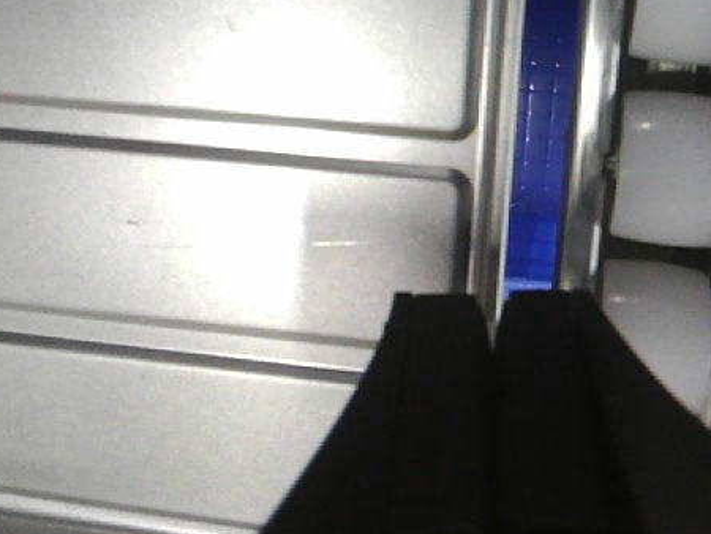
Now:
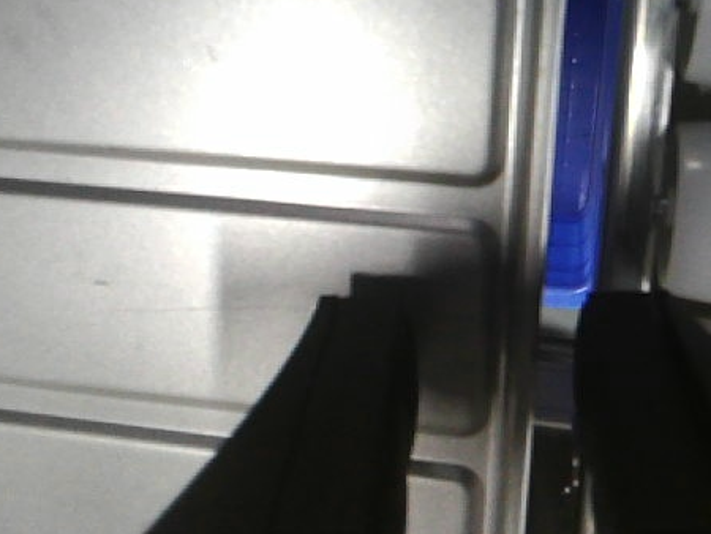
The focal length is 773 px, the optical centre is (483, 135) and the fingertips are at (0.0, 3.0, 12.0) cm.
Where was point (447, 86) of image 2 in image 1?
[430, 55]
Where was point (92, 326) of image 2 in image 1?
[121, 260]
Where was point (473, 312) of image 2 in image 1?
[449, 249]
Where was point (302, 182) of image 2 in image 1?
[306, 136]
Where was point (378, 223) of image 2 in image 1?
[370, 172]
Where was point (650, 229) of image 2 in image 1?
[601, 183]
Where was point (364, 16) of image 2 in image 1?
out of view
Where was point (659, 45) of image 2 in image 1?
[608, 23]
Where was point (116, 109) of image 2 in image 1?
[148, 73]
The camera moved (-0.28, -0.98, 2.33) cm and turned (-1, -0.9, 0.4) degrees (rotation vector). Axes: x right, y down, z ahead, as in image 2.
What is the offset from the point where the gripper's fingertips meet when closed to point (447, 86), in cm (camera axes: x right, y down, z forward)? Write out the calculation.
In image 1: (430, 55)
Lens distortion: small
Corrected for the turn = (430, 55) rotated by (1, 0.9, -0.4) degrees = (441, 42)
Shift in y = 42 - 86 = -44 px
Pixels from centre = 42 - 135 = -93 px
Depth = (focal length * move down - pixels from centre * move ahead) / shift = (773 * (-0.98) - (-93) * 2.33) / (-44) = (-757.54 - (-216.69)) / (-44) = -540.85 / (-44) = 12.3 cm
Right of the camera = (x - centre x) * depth / focal length = (447 - 483) * 12.3 / 773 = -0.6 cm
Down from the camera = (y - centre y) * depth / focal length = (86 - 135) * 12.3 / 773 = -0.8 cm
From the fingertips = (right, down, depth) - fingertips = (-0.6, -0.8, 12.3) - (0.0, 3.0, 12.0) = (-0.6, -3.8, 0.3) cm
Between the fingers? no
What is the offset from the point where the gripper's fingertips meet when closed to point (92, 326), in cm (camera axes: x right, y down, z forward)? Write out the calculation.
In image 1: (121, 260)
Lens distortion: small
Corrected for the turn = (121, 260) rotated by (1, 0.9, -0.4) degrees = (137, 248)
Shift in y = 248 - 326 = -78 px
Pixels from centre = 248 - 135 = 113 px
Depth = (focal length * move down - pixels from centre * move ahead) / shift = (773 * (-0.98) - 113 * 2.33) / (-78) = (-757.54 - 263.29) / (-78) = -1020.83 / (-78) = 13.1 cm
Right of the camera = (x - centre x) * depth / focal length = (92 - 483) * 13.1 / 773 = -6.6 cm
Down from the camera = (y - centre y) * depth / focal length = (326 - 135) * 13.1 / 773 = 3.2 cm
From the fingertips = (right, down, depth) - fingertips = (-6.6, 3.2, 13.1) - (0.0, 3.0, 12.0) = (-6.6, 0.2, 1.1) cm
Between the fingers? no
